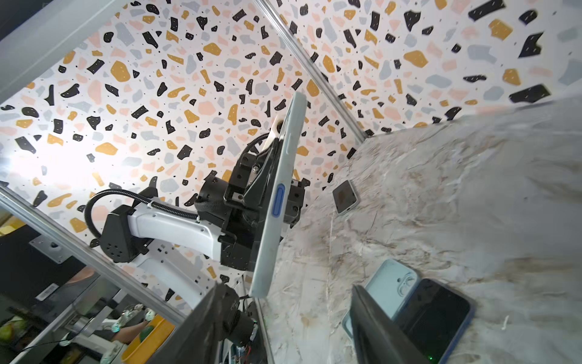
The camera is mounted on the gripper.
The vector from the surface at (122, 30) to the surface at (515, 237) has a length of 113.8 cm.
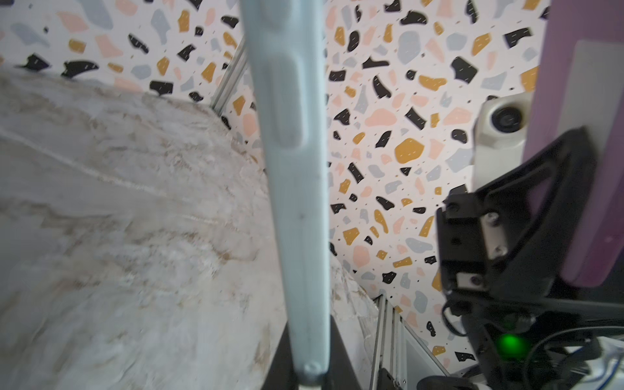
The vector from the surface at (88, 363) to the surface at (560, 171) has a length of 34.5 cm.
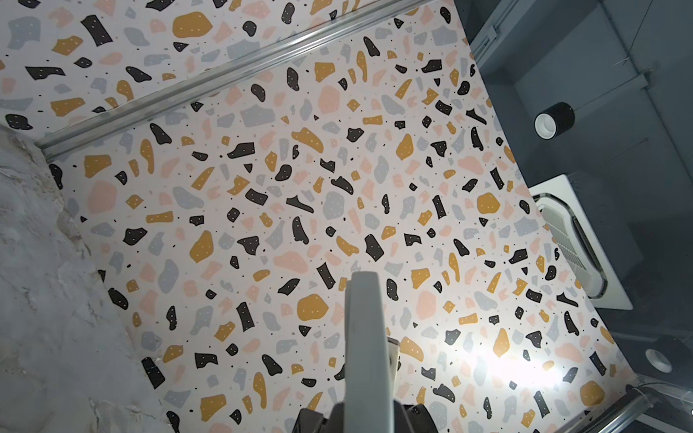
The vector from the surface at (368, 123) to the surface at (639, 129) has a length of 252.3 cm.
